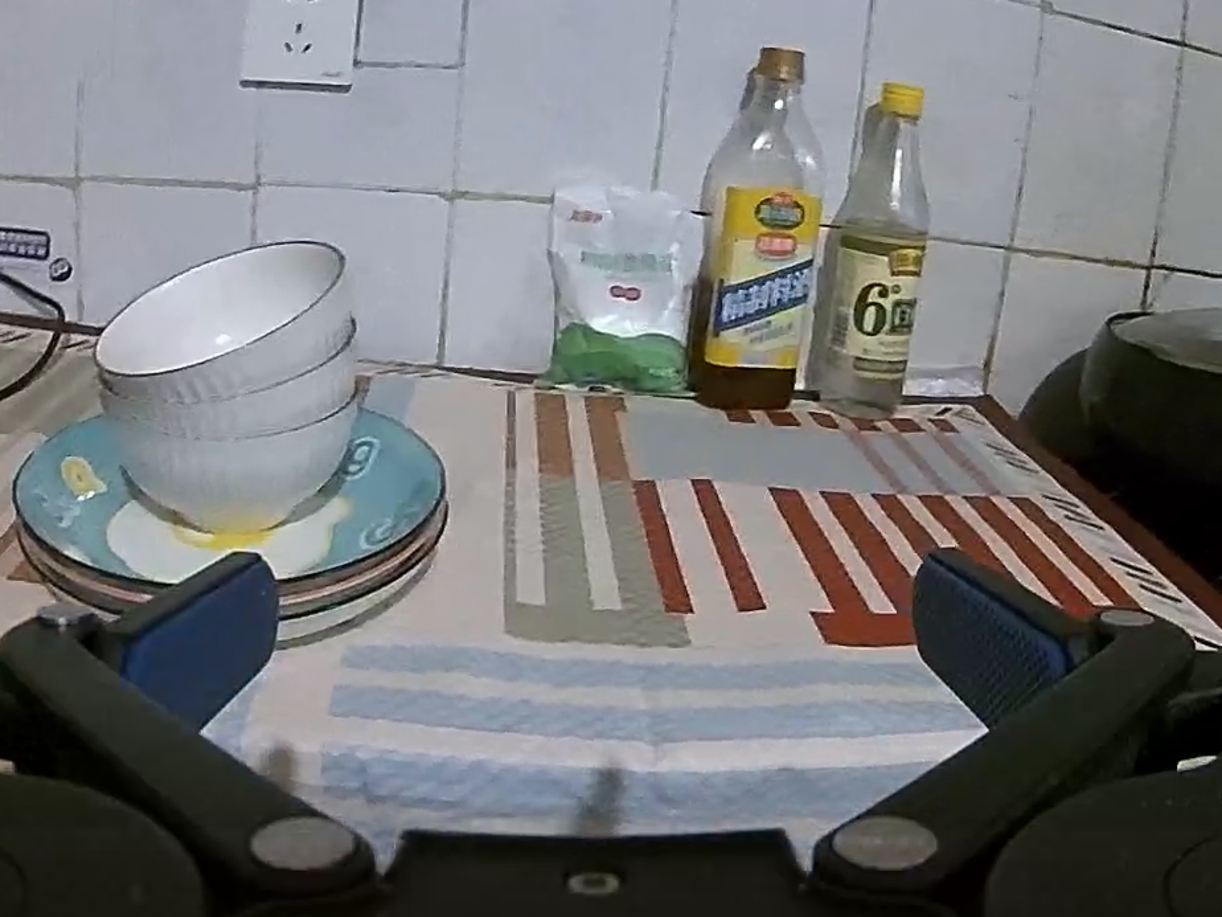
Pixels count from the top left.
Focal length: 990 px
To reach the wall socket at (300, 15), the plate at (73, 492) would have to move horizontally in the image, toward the right.
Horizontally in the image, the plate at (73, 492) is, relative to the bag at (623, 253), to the left.
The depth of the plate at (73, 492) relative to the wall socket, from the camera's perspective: closer.
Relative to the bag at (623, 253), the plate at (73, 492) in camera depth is closer.
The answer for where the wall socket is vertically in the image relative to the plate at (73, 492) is up.
